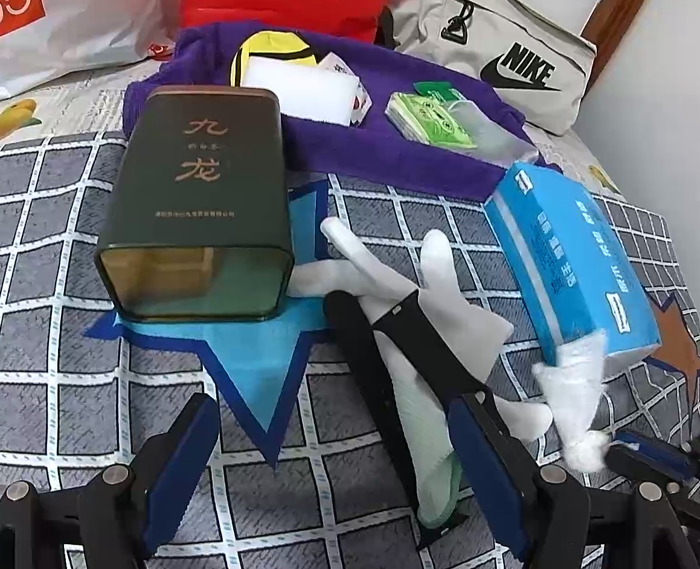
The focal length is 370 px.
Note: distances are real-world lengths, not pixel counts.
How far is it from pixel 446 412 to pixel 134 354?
145 millimetres

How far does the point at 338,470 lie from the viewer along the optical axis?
14.9 cm

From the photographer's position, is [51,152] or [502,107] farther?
[502,107]

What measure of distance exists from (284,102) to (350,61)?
18.6cm

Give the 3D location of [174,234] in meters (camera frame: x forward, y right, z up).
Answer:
(0.123, -0.063, 0.019)

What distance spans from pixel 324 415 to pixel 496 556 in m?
0.12

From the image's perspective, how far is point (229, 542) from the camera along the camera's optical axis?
0.12 metres

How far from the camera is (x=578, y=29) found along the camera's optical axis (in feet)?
1.68

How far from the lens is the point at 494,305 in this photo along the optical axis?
0.23 meters

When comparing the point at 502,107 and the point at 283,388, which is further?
the point at 502,107

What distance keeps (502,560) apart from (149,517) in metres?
0.18

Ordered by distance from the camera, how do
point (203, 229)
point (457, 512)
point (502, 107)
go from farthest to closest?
1. point (502, 107)
2. point (457, 512)
3. point (203, 229)

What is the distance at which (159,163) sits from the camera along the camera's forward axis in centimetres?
13.9

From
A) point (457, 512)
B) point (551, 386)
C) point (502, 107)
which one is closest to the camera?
point (457, 512)

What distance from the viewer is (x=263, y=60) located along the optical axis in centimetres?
21.8

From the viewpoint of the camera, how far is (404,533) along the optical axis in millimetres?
140

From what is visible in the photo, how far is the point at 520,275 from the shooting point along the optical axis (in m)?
0.25

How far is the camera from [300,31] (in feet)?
1.09

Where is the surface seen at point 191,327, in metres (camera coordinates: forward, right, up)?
(0.169, -0.077, -0.020)

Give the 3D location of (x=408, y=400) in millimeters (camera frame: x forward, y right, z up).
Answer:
(148, 25, -48)

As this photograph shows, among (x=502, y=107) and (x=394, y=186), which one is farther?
(x=502, y=107)

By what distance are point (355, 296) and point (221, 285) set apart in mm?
72

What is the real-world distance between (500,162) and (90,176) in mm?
332
